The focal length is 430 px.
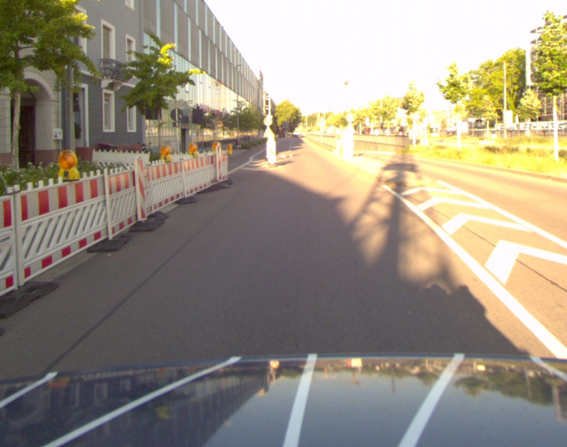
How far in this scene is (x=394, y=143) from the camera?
38335 mm

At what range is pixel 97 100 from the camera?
73.8ft

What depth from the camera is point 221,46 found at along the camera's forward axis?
57.9m

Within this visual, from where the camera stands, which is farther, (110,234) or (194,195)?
(194,195)

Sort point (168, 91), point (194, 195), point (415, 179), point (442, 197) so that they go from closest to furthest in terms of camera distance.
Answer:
1. point (442, 197)
2. point (194, 195)
3. point (415, 179)
4. point (168, 91)

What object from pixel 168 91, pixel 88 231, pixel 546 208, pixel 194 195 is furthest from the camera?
pixel 168 91

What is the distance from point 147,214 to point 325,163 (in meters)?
16.9

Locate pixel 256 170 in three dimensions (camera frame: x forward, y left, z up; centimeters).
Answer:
(2041, 121, 251)

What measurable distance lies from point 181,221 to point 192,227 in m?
0.62

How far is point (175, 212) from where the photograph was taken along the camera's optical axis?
10.1 metres

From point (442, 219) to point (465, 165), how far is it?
1229cm

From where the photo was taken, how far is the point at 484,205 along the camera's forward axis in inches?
357

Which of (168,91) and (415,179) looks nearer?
(415,179)

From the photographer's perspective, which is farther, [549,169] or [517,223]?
[549,169]

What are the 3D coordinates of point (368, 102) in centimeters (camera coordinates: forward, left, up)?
(5463, -1133, 1584)

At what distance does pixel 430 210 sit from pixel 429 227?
5.20 feet

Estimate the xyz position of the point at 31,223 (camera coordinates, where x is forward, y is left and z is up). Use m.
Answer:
(4.84, 2.63, 0.03)

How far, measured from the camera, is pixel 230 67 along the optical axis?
6653cm

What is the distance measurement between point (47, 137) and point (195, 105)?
1081 inches

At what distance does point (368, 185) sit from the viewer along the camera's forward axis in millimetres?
13462

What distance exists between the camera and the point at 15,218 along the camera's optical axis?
4.61m

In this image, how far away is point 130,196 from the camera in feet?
24.7

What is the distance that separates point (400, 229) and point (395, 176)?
7.67 metres
